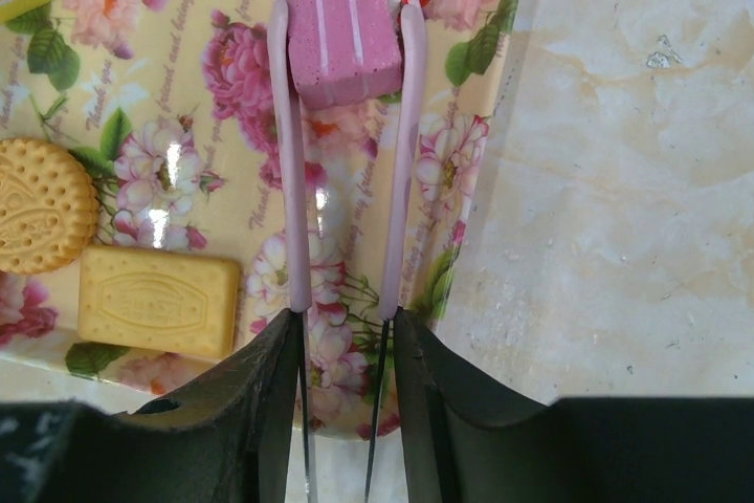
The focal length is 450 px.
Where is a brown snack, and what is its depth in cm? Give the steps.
Location: (27, 194)
Edge pixels: (26, 138), (26, 274)
Span in the image = 274 - 138 = 136 px
True span ≈ 4.7 cm
Distance = focal length * true span / span in the image = 450 * 4.7 / 136 = 15.6 cm
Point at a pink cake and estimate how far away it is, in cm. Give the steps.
Location: (345, 58)
Edge pixels: (288, 55), (400, 53)
Span in the image = sqrt((400 - 288)^2 + (55 - 53)^2) = 112 px
True span ≈ 3.3 cm
Distance = focal length * true span / span in the image = 450 * 3.3 / 112 = 13.3 cm
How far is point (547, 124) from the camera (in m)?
0.161
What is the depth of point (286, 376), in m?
0.110
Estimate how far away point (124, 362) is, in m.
0.161
